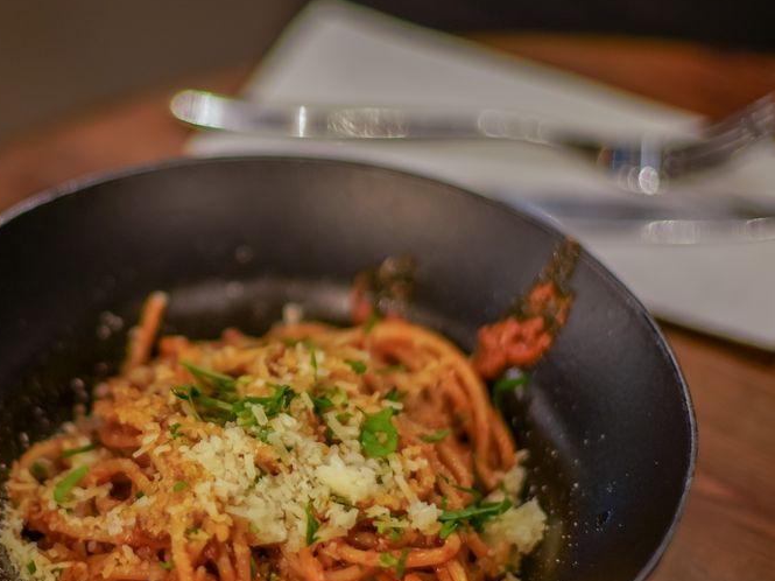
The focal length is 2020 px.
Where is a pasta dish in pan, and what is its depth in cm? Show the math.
Position in the image: (287, 504)
Edge pixels: (14, 564), (519, 454)
Span in pixels = sqrt((519 - 14)**2 + (564 - 454)**2) = 517 px
Physical span ~ 13.7 cm
Distance = focal length * physical span / span in pixels = 2020 * 13.7 / 517 = 53.5 cm
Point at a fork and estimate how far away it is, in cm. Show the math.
Position in the image: (600, 149)
Edge pixels: (174, 113), (773, 137)
Span in pixels = sqrt((773 - 174)**2 + (137 - 113)**2) = 599 px
Physical span ~ 21.6 cm
Distance = focal length * physical span / span in pixels = 2020 * 21.6 / 599 = 72.8 cm
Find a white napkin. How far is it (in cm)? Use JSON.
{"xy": [511, 168], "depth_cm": 72.9}
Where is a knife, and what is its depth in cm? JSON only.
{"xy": [674, 216], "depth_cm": 70.1}
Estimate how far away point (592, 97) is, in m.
0.76
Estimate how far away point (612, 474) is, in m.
0.54
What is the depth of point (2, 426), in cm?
57.5
